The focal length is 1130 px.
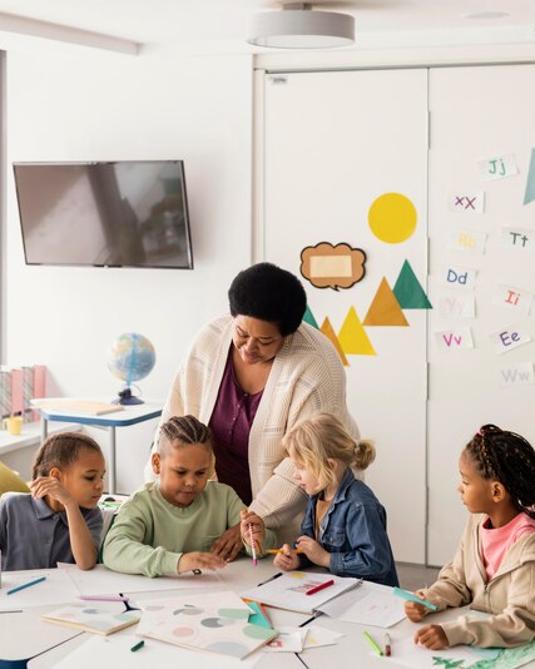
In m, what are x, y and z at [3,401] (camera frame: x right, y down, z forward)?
(-1.29, 0.33, 5.48)

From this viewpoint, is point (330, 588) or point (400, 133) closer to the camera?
point (330, 588)

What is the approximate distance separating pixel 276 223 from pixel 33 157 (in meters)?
1.32

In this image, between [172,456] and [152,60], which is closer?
[172,456]

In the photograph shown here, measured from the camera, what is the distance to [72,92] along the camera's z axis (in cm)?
561

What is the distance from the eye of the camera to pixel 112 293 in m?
5.67

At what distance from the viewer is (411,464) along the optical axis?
526 cm

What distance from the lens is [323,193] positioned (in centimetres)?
531

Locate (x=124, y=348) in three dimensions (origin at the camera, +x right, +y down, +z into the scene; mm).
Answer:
(-666, 67, 5243)

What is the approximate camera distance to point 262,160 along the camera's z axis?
5.39m

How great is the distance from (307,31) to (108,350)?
1863 millimetres

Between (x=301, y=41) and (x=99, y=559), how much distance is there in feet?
8.13

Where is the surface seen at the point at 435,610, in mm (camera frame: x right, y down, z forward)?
(373, 614, 2517)

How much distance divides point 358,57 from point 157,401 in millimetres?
1912

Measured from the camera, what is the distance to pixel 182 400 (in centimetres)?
325

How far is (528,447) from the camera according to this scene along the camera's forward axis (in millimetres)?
2569

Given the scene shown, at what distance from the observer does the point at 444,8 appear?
4492mm

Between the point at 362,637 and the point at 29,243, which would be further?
the point at 29,243

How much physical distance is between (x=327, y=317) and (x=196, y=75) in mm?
1327

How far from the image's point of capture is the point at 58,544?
9.50 ft

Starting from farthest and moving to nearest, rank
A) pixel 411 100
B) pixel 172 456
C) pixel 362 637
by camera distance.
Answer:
1. pixel 411 100
2. pixel 172 456
3. pixel 362 637

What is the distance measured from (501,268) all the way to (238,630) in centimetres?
310

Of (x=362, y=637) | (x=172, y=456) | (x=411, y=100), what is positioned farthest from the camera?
(x=411, y=100)
